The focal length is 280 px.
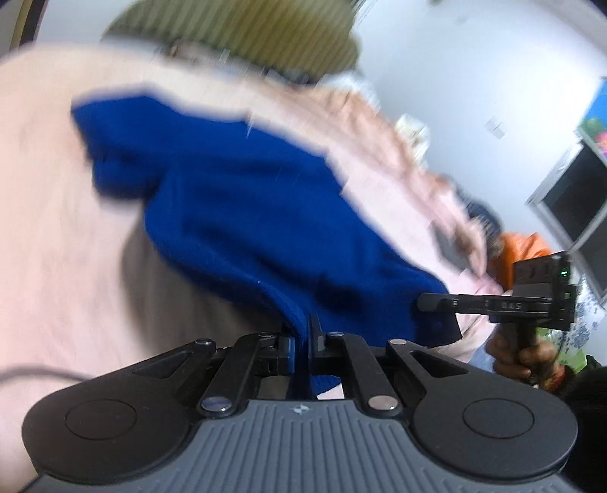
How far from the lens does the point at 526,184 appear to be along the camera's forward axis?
1.589 metres

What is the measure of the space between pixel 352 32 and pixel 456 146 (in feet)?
4.042

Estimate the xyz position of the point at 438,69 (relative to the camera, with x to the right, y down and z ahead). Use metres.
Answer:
(1.201, -1.589, 1.869)

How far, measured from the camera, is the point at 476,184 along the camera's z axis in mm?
1874

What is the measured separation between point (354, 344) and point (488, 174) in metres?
2.315

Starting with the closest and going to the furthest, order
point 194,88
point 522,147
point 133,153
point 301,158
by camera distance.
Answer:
1. point 133,153
2. point 301,158
3. point 194,88
4. point 522,147

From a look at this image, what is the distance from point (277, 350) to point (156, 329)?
0.111 metres

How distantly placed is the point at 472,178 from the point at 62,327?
2.402 metres

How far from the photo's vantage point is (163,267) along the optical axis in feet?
0.660

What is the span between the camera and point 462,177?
6.376 ft

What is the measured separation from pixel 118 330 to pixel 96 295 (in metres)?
0.030

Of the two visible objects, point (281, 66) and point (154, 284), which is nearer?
point (154, 284)

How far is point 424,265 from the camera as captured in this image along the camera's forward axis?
471 millimetres

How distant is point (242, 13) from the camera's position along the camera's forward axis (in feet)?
3.754

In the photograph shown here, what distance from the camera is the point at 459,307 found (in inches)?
8.87

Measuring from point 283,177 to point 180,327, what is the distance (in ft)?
0.882

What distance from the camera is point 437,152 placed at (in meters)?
2.056

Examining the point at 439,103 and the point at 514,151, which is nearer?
the point at 514,151

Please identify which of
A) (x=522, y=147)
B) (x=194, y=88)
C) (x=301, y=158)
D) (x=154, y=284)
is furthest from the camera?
(x=522, y=147)

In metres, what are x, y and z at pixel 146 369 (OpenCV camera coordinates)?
(-0.046, 0.035, 0.070)

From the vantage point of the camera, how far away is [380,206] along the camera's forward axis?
0.556m

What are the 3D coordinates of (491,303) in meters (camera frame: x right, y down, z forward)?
(0.174, 0.046, 0.212)

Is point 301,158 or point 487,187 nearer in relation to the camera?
point 301,158
